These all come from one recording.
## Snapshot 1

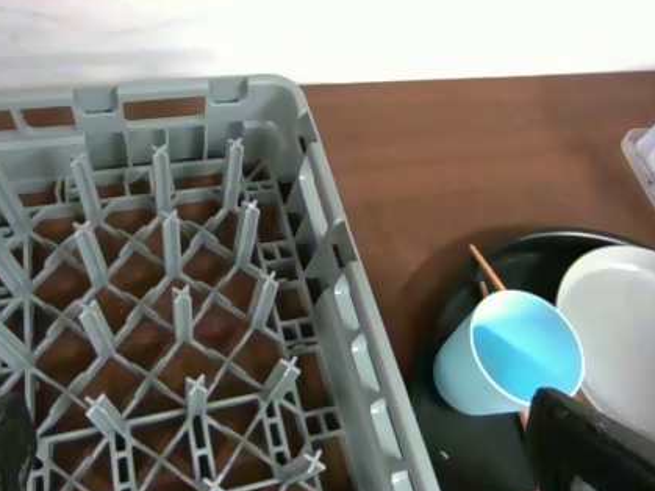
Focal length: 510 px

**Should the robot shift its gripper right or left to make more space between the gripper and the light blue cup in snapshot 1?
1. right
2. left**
2

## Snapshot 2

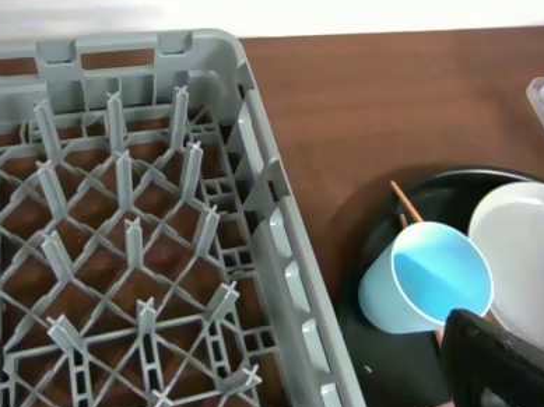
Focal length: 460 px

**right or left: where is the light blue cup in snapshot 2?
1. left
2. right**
2

